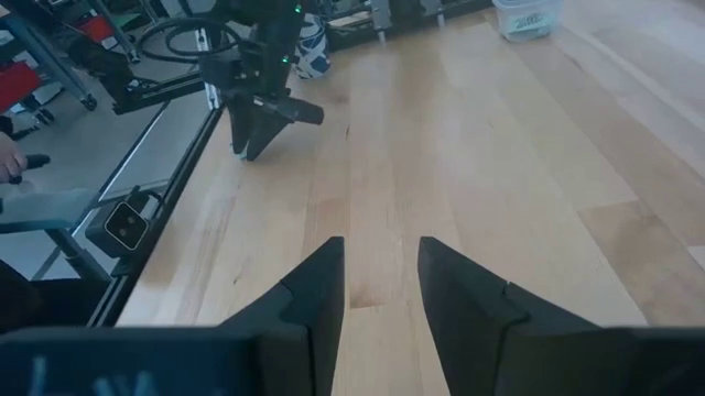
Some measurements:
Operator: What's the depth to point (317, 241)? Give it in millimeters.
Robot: Close to 339 mm.
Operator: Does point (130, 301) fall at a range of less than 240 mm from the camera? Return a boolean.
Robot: false
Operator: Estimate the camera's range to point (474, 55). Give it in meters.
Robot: Approximately 0.516 m.
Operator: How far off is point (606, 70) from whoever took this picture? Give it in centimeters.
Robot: It's 39.9 cm away.
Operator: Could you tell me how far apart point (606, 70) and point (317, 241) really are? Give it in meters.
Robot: The distance is about 0.376 m.
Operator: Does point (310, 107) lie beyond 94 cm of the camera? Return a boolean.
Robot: false
